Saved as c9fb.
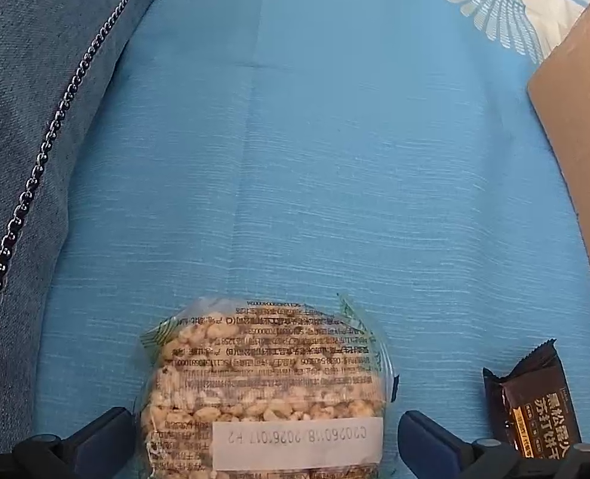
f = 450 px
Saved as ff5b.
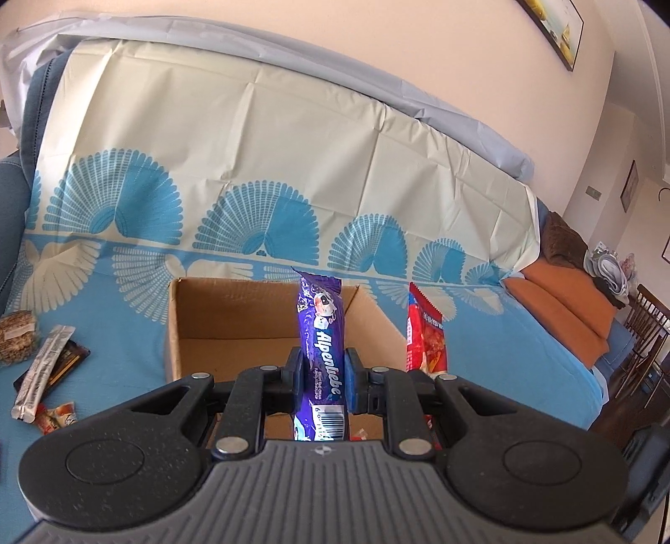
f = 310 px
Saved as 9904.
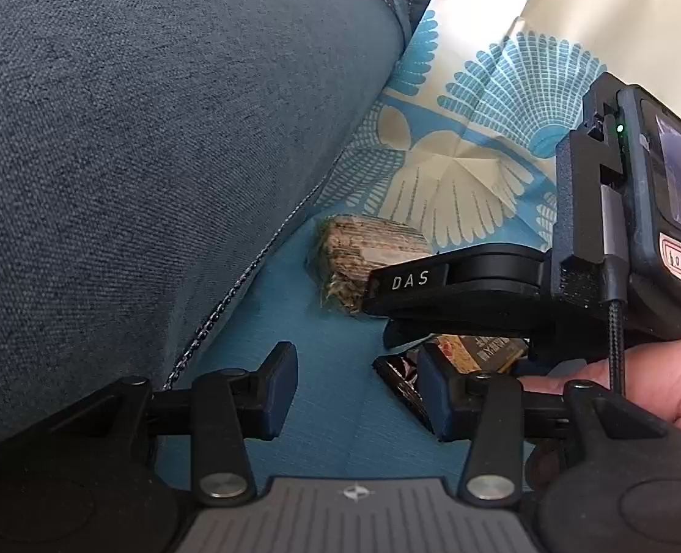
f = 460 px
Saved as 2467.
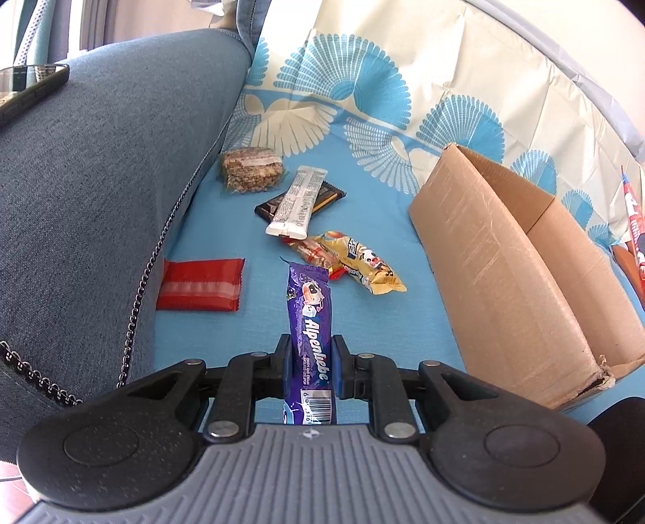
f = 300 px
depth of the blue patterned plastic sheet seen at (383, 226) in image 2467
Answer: Approximately 38.3 cm
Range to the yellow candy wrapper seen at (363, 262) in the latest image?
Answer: Approximately 27.6 cm
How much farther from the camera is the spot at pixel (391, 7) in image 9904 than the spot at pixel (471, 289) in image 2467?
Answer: 15.4 cm
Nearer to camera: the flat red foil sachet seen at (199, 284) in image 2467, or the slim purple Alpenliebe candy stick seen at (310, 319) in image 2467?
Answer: The slim purple Alpenliebe candy stick
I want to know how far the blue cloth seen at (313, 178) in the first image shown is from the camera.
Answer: Approximately 20.7 cm
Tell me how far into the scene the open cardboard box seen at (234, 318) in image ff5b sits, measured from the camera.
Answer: Approximately 40.4 cm
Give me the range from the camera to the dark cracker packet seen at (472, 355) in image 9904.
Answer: Approximately 26.1 cm
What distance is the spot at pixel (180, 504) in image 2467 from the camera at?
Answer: Approximately 3.6 cm
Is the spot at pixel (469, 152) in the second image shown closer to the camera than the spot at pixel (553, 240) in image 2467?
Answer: No
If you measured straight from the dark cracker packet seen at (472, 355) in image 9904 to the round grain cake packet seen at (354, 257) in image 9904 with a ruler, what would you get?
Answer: Approximately 9.2 cm
